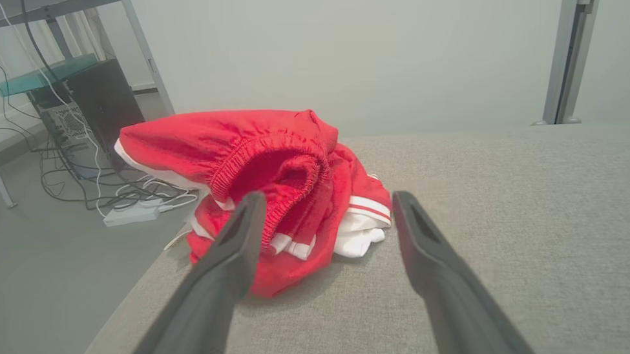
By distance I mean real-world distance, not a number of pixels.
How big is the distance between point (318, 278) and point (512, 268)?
0.153m

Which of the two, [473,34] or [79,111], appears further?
[79,111]

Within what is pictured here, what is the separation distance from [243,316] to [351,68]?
0.629 m

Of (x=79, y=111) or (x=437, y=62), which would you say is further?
(x=79, y=111)

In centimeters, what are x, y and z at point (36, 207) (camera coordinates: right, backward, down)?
(-118.5, -139.6, 13.1)

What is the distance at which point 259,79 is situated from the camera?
2.677 feet

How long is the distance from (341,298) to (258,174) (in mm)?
118

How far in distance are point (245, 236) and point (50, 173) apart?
6.867 ft

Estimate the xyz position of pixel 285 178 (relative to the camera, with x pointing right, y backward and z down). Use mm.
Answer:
(-23, -254, 1)

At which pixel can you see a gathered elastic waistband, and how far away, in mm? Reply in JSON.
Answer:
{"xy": [272, 155], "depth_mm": 244}

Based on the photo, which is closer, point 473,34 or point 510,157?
point 510,157

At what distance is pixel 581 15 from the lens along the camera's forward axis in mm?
595

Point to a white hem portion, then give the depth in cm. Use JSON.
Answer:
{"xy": [359, 242], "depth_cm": 27.8}

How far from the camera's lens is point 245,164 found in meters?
0.245

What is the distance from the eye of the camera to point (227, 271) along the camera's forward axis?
7.8 cm

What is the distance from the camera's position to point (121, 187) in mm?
1388

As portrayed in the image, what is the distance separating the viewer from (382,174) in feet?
1.278

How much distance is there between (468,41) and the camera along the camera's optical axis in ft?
2.176

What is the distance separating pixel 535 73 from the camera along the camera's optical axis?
2.196 ft
